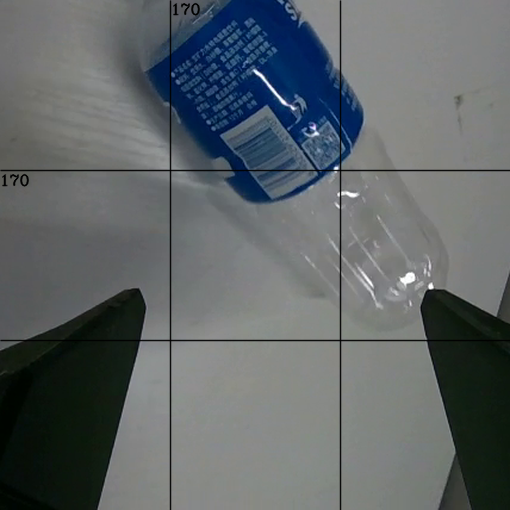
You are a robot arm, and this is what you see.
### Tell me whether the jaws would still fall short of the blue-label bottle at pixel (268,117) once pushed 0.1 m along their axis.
no

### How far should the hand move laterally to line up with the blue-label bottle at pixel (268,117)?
left by 0.004 m

